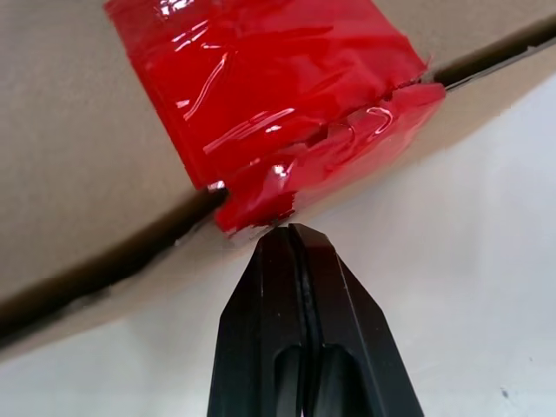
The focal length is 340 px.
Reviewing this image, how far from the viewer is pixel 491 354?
11.5 cm

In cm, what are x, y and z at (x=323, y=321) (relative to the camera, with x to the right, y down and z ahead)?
(0.9, 2.1, 6.1)

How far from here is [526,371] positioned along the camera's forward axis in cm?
11.4

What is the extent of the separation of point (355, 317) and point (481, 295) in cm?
8.4

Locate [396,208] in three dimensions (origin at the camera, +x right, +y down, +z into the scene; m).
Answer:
(0.046, 0.000, 0.126)

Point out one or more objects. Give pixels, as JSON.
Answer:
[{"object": "red tape", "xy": [268, 95]}]

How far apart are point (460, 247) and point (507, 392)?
0.050m

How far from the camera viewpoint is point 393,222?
0.125 m

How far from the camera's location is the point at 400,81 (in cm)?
6.9

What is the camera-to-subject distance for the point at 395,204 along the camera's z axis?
126 mm

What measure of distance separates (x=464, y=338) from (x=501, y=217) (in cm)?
4.7

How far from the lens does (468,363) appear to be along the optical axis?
115 millimetres

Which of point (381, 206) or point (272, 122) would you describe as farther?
point (381, 206)

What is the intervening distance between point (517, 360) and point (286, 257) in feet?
0.329

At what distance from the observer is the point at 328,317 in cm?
6.2

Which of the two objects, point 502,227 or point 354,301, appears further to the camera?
point 502,227

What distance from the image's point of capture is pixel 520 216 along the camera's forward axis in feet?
0.417
